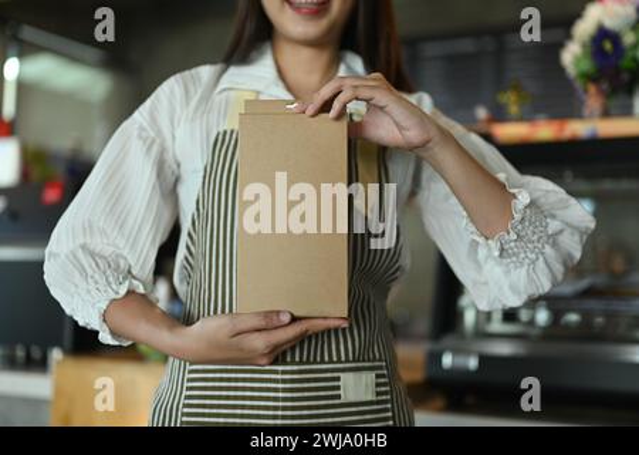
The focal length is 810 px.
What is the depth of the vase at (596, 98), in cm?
143.2
